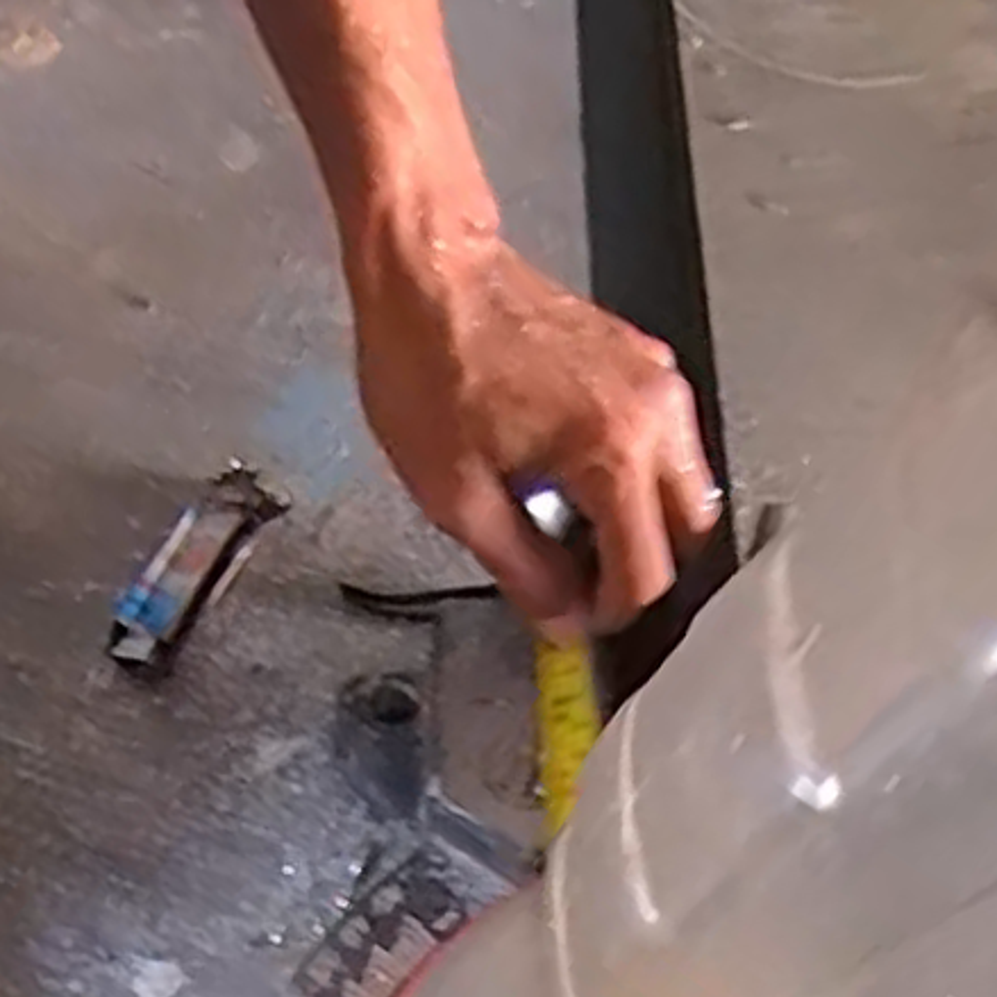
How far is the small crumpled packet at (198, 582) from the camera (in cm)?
58.5
